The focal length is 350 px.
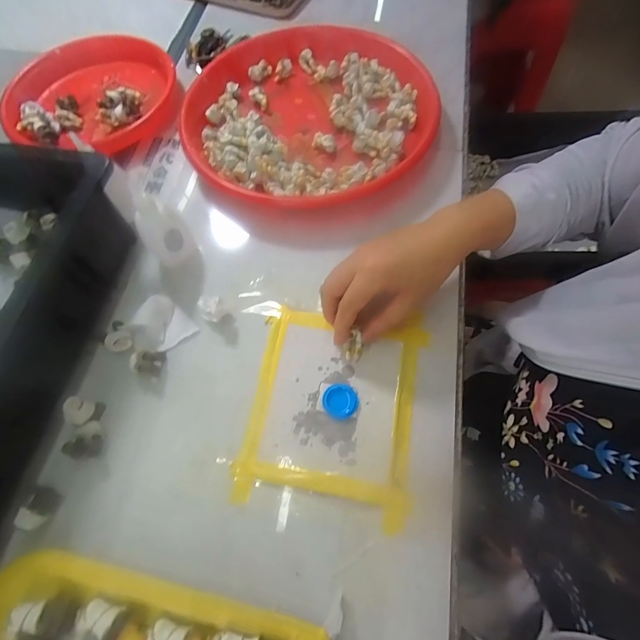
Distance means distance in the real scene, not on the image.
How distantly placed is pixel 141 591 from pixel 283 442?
0.446ft

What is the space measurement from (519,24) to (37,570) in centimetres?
147.7

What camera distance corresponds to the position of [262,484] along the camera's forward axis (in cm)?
28.2

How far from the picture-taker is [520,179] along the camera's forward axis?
31.8cm

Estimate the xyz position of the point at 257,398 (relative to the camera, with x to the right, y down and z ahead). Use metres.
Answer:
(-0.055, 0.069, 0.312)

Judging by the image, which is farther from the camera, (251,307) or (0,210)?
(0,210)

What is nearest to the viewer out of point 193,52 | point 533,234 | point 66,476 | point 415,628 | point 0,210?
point 415,628

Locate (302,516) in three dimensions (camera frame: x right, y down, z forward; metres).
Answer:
(-0.014, 0.151, 0.272)

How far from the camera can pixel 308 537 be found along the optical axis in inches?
10.44

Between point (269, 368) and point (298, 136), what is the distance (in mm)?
293

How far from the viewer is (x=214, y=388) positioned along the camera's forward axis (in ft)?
1.033

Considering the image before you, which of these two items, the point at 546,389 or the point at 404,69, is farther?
the point at 404,69

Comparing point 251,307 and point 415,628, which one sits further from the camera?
point 251,307

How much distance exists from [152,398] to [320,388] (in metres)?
0.148

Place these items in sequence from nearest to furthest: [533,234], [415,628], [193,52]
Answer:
1. [415,628]
2. [533,234]
3. [193,52]

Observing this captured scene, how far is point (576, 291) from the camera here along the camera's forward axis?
0.876 feet

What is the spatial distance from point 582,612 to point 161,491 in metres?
0.299

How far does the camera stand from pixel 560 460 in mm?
250

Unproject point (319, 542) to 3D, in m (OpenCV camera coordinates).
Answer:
(-0.001, 0.165, 0.263)

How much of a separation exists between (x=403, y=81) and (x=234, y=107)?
0.212 m

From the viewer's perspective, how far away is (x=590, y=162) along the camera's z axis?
12.00 inches

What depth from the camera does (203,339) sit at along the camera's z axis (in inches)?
13.17

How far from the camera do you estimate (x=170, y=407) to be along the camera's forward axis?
307mm
